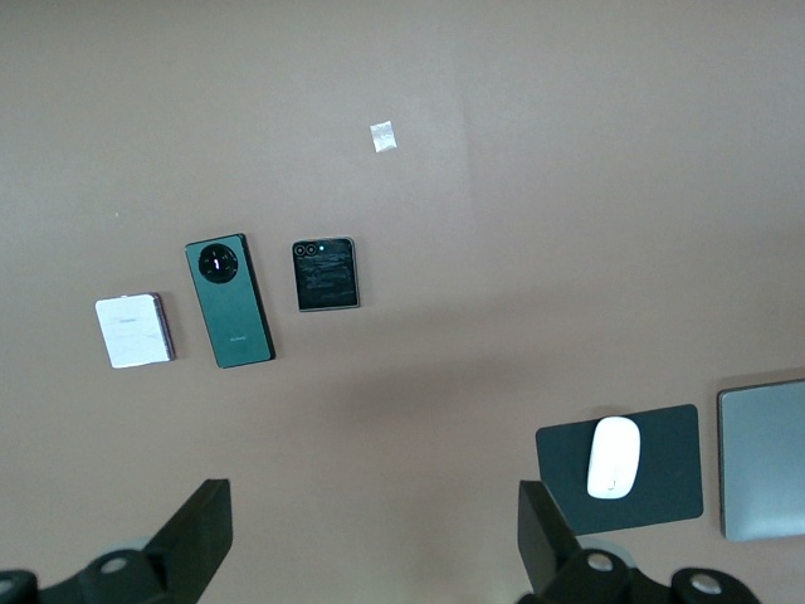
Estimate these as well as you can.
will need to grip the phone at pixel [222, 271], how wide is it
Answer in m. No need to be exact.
0.07m

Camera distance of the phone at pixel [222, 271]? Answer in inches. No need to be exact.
23in

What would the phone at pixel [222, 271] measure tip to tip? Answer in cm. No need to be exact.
15cm

